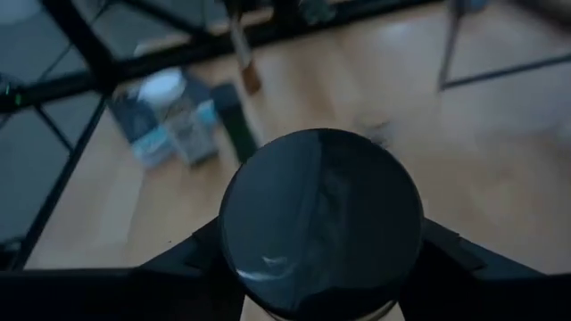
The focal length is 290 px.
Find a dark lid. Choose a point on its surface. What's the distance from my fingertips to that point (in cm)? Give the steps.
Where the fingertips would meet: at (316, 209), depth ≈ 10.9 cm
Dark lid: at (322, 208), depth ≈ 6.8 cm
Forward = object depth - fingertip depth = 6.8 - 10.9 = -4.1 cm
Right of the fingertips ≈ -0.2 cm
Down from the fingertips ≈ -0.7 cm
Straight-line distance = sqrt(forward^2 + right^2 + down^2) = sqrt((-4.1)^2 + (-0.2)^2 + (-0.7)^2) = 4.2 cm
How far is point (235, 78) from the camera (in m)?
0.49
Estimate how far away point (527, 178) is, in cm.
26.2
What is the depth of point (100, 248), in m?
0.31
